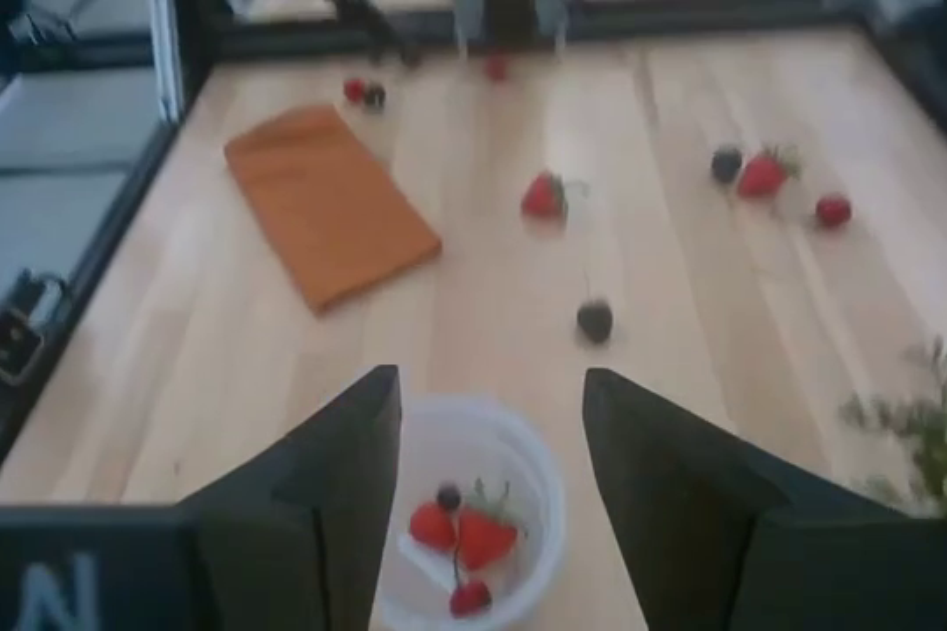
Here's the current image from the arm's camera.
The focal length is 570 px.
How far in front of the end effector tip, along its axis, is the dark berry (m)?
Answer: The forward offset of the dark berry from the gripper's fingertips along the gripper's axis is 0.262 meters.
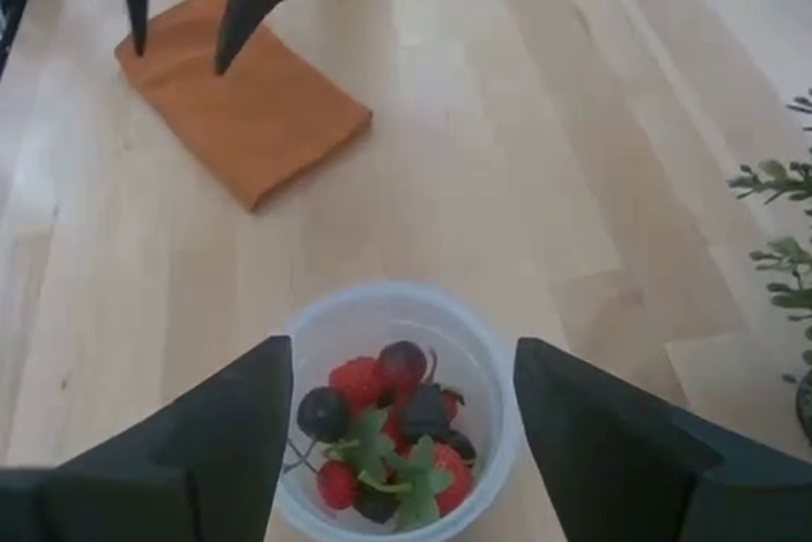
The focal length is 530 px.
How far in front of the end effector tip, along its axis, is the brown board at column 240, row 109 (m)?
Answer: The forward offset of the brown board from the gripper's fingertips along the gripper's axis is 0.333 meters.
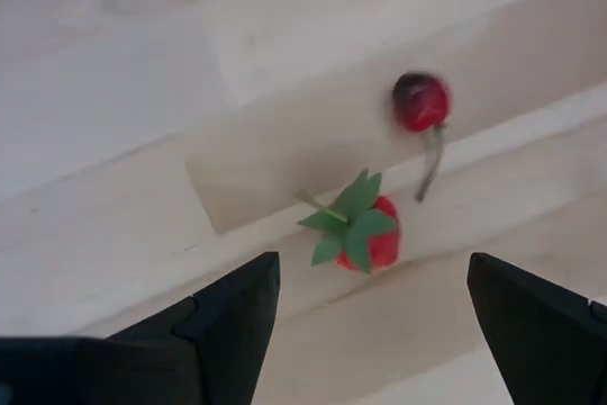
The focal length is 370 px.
How far in front of the end effector tip, along its axis, is the strawberry at column 361, row 230 (m)?
Answer: The forward offset of the strawberry at column 361, row 230 from the gripper's fingertips along the gripper's axis is 0.027 meters.
